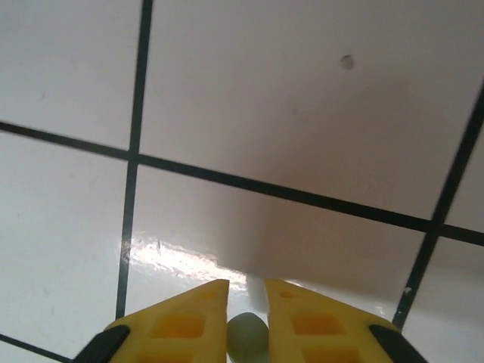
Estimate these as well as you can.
What offset, measured in the gripper's frame, separates the fingertips from the small pale teal earbud at (246, 338)?
=> That's 0.1 centimeters left, 0.8 centimeters down and 1.0 centimeters back.
